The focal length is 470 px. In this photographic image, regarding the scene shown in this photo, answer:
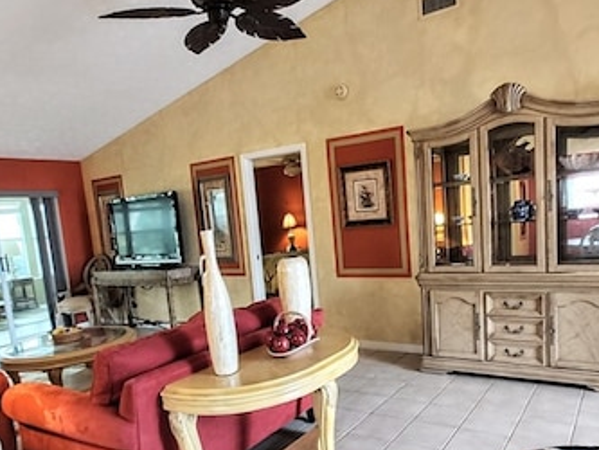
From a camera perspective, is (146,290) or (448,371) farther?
(146,290)

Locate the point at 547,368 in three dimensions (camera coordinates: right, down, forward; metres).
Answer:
(1.81, 1.05, 3.22)

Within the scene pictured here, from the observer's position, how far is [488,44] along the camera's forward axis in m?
3.77

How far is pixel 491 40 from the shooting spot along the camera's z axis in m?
3.75

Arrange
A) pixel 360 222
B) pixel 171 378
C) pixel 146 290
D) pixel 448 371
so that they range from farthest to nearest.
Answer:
pixel 146 290, pixel 360 222, pixel 448 371, pixel 171 378

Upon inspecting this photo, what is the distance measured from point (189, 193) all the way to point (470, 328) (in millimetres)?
3688

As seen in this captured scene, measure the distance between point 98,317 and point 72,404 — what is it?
185 inches

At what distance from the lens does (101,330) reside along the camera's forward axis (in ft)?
13.6

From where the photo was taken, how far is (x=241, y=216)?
17.6 ft

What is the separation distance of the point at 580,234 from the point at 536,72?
128 cm

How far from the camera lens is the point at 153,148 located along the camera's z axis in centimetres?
608

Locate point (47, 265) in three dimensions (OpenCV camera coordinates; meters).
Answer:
(-3.31, 0.58, 6.46)

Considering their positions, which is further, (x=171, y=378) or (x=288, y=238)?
(x=288, y=238)

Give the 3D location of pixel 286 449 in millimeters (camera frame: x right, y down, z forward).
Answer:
(-66, 1282, 2573)

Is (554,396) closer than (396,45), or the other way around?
(554,396)

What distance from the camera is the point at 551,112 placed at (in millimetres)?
3192

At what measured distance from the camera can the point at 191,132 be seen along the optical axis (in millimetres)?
5692

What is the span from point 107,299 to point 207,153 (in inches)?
104

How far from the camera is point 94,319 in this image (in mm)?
6438

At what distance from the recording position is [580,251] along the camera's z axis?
126 inches

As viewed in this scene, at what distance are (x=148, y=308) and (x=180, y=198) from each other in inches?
65.5

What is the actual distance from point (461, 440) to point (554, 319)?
1210 mm

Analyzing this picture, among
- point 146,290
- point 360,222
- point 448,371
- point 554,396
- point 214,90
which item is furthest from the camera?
point 146,290
